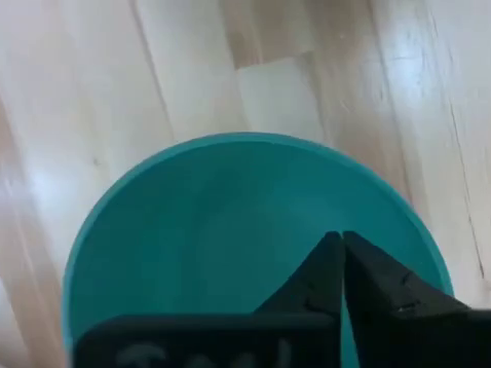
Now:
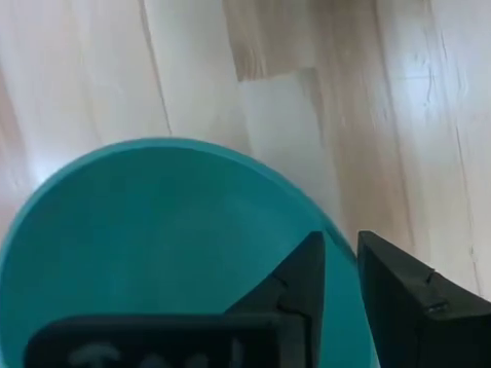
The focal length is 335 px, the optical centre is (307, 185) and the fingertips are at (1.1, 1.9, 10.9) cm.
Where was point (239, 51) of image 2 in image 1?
[235, 41]
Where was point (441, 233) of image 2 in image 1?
[440, 206]
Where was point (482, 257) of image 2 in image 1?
[480, 225]
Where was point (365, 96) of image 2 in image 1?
[361, 77]
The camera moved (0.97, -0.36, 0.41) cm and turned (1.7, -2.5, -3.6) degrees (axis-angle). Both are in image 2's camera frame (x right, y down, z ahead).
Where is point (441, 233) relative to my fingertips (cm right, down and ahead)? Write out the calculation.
Same point in image 1: (440, 206)
Lens distortion: small
With the camera's turn undone = (440, 206) rotated by (-1.7, 2.5, 3.6) degrees = (456, 225)
Shift in x = 456 − 441 = 15 px
Pixels from centre = 456 − 307 = 149 px
Depth = (focal length × move right − pixels from centre × move ahead) / shift = (335 × 0.97 − 149 × 0.41) / 15 = (324.95 − 61.09) / 15 = 263.86 / 15 = 17.6 cm
Right of the camera = (x − centre x) × depth / focal length = (441 − 307) × 17.6 / 335 = 7.0 cm
Down from the camera = (y − centre y) × depth / focal length = (233 − 185) × 17.6 / 335 = 2.5 cm
Offset = (right, down, depth) − fingertips = (7.0, 2.5, 17.6) − (1.1, 1.9, 10.9) = (5.9, 0.6, 6.7) cm
Is that point where the fingertips would close? no
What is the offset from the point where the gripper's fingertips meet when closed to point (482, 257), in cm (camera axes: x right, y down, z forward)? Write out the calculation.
Same point in image 1: (480, 225)
Lens distortion: small
With the camera's turn undone = (480, 225) rotated by (-1.7, 2.5, 3.6) degrees = (497, 248)
Shift in x = 497 − 482 = 15 px
Pixels from centre = 497 − 307 = 190 px
Depth = (focal length × move right − pixels from centre × move ahead) / shift = (335 × 0.97 − 190 × 0.41) / 15 = (324.95 − 77.9) / 15 = 247.05 / 15 = 16.5 cm
Right of the camera = (x − centre x) × depth / focal length = (482 − 307) × 16.5 / 335 = 8.6 cm
Down from the camera = (y − centre y) × depth / focal length = (257 − 185) × 16.5 / 335 = 3.5 cm
Offset = (right, down, depth) − fingertips = (8.6, 3.5, 16.5) − (1.1, 1.9, 10.9) = (7.5, 1.6, 5.6) cm
Is that point where the fingertips would close? no
